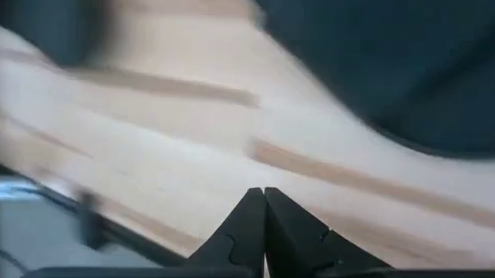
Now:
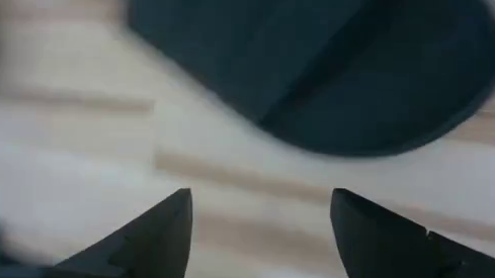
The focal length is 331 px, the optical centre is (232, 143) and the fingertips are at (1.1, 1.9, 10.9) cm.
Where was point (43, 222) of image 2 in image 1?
[136, 199]
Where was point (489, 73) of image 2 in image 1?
out of view
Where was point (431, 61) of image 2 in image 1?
out of view
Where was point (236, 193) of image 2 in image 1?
[327, 187]
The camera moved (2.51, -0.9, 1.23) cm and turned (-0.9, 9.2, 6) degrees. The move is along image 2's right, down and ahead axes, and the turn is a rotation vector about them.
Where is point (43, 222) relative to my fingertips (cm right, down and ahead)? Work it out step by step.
In image 1: (136, 199)
Lens distortion: small
With the camera's turn undone = (136, 199) rotated by (0.9, -9.2, -6) degrees = (82, 210)
Shift in x = 82 - 43 = 39 px
Pixels from centre = 82 - 232 = -150 px
Depth = (focal length · move right - pixels from centre · move ahead) / shift = (331 · 2.51 - (-150) · 1.23) / 39 = (830.81 - (-184.5)) / 39 = 1015.31 / 39 = 26.0 cm
Right of the camera ≈ -15.1 cm
Down from the camera ≈ 6.3 cm
Offset = (right, down, depth) - fingertips = (-15.1, 6.3, 26.0) - (1.1, 1.9, 10.9) = (-16.2, 4.4, 15.1) cm
Between the fingers? no
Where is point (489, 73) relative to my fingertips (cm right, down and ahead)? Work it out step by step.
In image 1: out of view, so can't triangulate
Estimated depth ≈ 12.8 cm
Right of the camera ≈ 10.1 cm
Down from the camera ≈ -2.8 cm
Offset = (right, down, depth) - fingertips = (10.1, -2.8, 12.8) - (1.1, 1.9, 10.9) = (9.0, -4.7, 1.9) cm
Between the fingers? no
